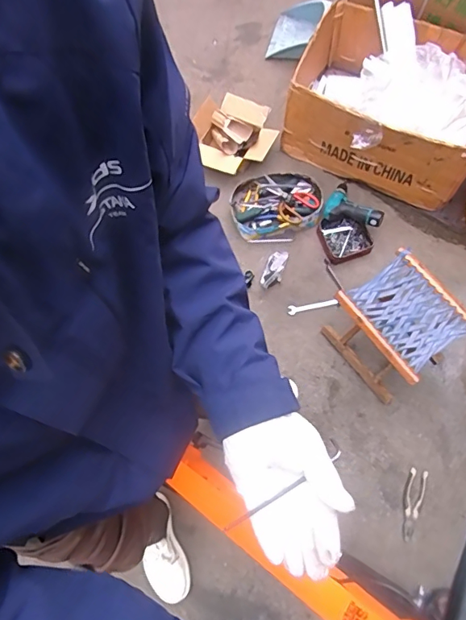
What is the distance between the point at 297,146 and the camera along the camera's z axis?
1.707 metres

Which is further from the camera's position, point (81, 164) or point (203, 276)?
point (203, 276)

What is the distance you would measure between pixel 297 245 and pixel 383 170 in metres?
0.384

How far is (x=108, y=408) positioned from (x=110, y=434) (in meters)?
0.036

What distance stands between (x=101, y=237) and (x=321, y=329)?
1207 mm

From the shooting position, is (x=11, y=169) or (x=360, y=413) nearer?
(x=11, y=169)

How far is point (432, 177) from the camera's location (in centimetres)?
151.4

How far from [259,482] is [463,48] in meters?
1.714

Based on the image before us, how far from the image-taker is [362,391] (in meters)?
1.395

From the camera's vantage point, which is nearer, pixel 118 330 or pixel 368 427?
pixel 118 330

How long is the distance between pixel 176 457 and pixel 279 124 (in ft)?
5.040

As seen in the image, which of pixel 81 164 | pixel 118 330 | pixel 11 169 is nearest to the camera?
pixel 11 169

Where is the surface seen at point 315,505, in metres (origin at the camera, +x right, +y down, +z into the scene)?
(0.079, 0.187, 0.437)

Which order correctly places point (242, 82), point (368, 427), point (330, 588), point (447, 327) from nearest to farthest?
point (330, 588), point (447, 327), point (368, 427), point (242, 82)

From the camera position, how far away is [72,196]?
0.949 ft

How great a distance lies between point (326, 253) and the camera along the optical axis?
5.220 feet

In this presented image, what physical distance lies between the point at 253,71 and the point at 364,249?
3.207 feet

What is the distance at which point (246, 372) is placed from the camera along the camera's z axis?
1.434 feet

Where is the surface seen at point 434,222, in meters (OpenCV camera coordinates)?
(0.696, -0.302, 1.605)

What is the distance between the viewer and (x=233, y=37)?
2.084m

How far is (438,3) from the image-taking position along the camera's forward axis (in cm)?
159.2

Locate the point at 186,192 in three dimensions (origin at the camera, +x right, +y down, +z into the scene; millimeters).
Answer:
(-44, -111, 438)

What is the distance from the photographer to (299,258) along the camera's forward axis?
1.599 m
